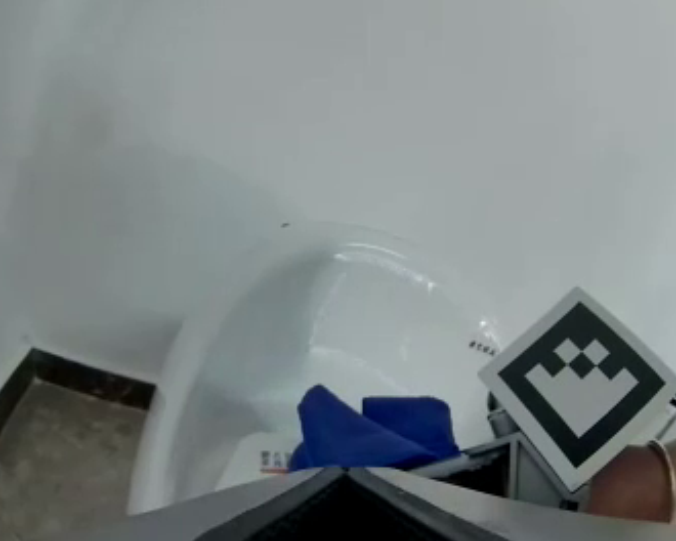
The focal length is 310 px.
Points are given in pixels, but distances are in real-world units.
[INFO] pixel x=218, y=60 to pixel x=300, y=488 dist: 547 millimetres
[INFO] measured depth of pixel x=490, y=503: 71 millimetres
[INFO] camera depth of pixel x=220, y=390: 210 millimetres
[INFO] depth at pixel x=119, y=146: 432 millimetres
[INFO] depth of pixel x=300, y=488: 81 millimetres
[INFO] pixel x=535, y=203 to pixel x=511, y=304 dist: 262 millimetres
